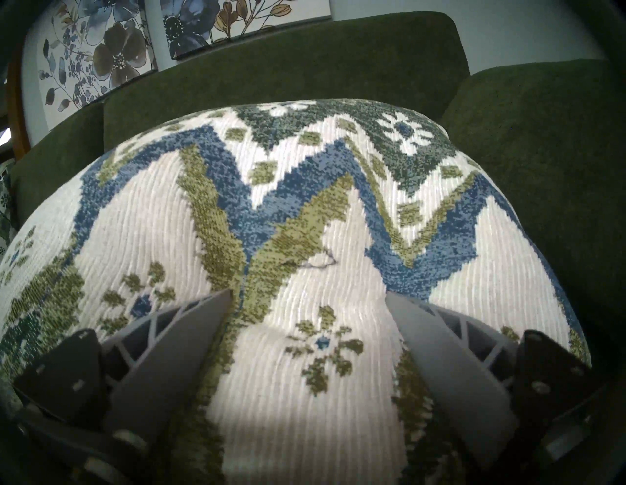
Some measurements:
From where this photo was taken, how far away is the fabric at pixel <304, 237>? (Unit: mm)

106mm.

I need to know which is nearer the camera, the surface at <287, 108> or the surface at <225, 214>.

The surface at <225, 214>.

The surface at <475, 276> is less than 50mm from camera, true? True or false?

False.

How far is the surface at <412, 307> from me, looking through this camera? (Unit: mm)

86mm.

